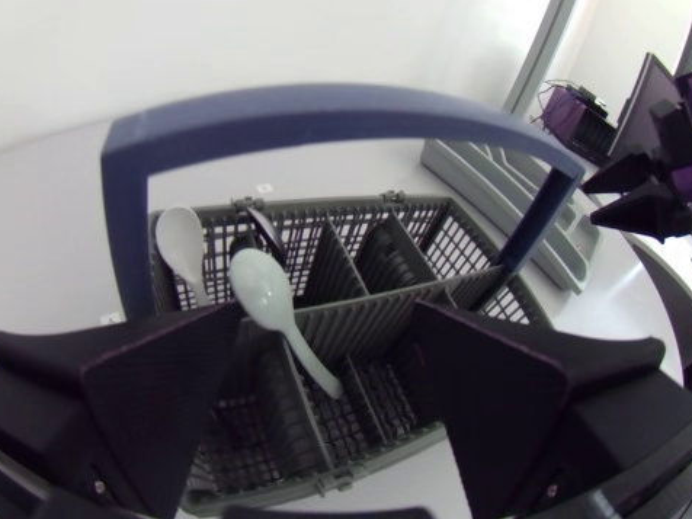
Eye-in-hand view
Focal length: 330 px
### Let me know how far beyond the spot at pixel [281, 179] the spot at pixel [401, 16] sits along the viewing direction. Measure in millimetres.
214 mm.

### For this image, determine the depth of the basket seen at [326, 218]. Measure in millimetres.
204 mm.

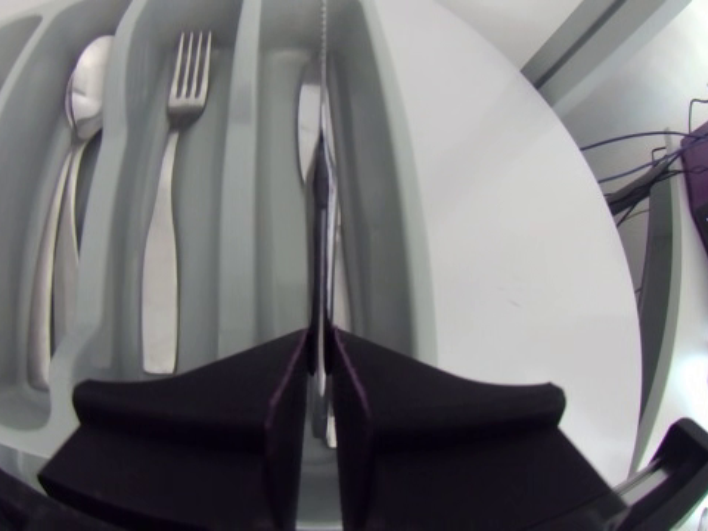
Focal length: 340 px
### For this image, determine the depth of the spot at pixel [114, 372]. Measure in millimetres.
110 mm.

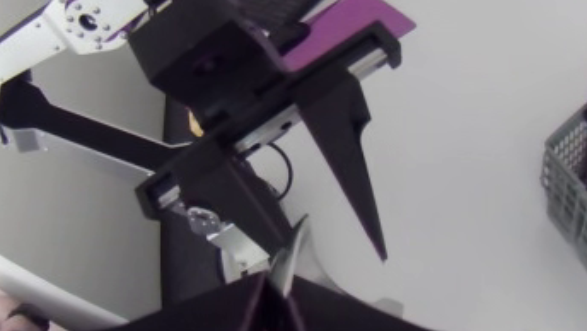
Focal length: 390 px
### For this image, determine the depth of the spot at pixel [533, 84]. Measure in millimetres.
435 mm.

